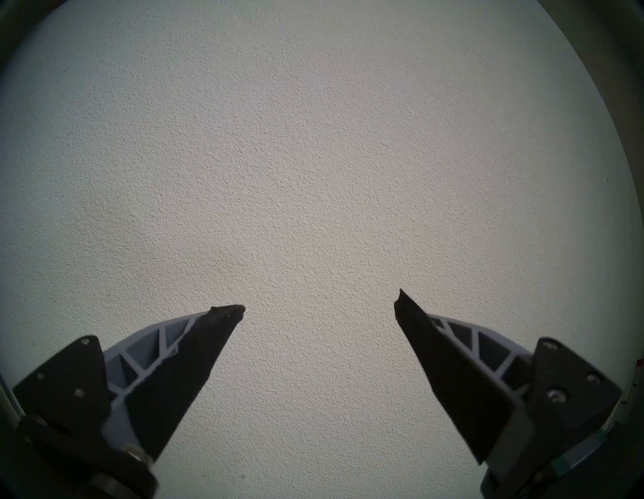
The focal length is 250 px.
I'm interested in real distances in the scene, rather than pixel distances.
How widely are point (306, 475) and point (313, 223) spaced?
306 millimetres

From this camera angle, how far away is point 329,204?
29.6cm

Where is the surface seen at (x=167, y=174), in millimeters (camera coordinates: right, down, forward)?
(-163, -75, 248)

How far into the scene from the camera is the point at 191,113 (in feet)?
0.858

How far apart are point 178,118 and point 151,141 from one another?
4.0 cm

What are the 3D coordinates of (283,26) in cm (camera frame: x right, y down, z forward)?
(-5.0, -31.4, 30.7)

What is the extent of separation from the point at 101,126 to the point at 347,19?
387mm

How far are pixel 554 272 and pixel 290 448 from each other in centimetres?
56.4

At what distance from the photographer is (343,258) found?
0.293 meters

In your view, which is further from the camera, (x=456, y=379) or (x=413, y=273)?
(x=413, y=273)

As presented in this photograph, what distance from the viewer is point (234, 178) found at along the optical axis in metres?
0.268

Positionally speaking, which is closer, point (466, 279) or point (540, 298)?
point (466, 279)

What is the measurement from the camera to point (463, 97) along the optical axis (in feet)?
1.275

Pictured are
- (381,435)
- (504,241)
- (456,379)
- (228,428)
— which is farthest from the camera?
(504,241)

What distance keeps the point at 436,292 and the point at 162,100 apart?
0.421 meters

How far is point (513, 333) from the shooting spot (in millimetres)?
363

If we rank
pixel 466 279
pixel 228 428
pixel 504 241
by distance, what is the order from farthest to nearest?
pixel 504 241, pixel 466 279, pixel 228 428

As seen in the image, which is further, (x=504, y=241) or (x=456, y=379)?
(x=504, y=241)

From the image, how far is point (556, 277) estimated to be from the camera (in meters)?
0.416

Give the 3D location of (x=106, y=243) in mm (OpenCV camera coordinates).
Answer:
(-218, -1, 224)

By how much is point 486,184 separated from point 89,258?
0.552 meters

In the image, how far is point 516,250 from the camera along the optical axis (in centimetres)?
38.3

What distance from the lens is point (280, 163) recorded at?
0.284m
